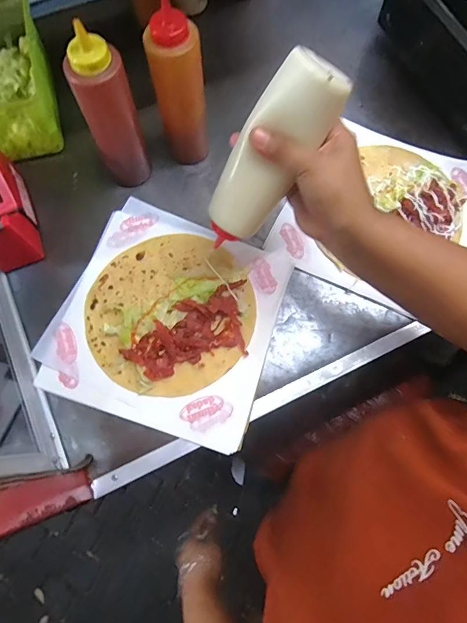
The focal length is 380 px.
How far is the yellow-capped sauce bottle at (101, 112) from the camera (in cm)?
46.2
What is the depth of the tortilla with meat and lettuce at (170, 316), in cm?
47.9
